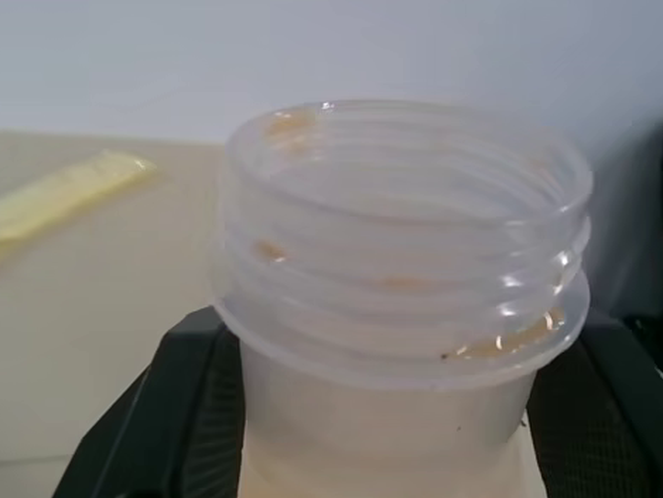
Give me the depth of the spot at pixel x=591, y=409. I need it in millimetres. 65mm from the camera.
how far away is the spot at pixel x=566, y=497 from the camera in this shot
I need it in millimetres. 70mm from the camera.
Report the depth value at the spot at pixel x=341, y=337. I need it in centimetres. It's about 6.6cm away.
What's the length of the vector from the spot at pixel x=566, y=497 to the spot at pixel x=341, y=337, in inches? The distance is about 1.5in.
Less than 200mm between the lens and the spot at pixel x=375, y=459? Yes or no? Yes.
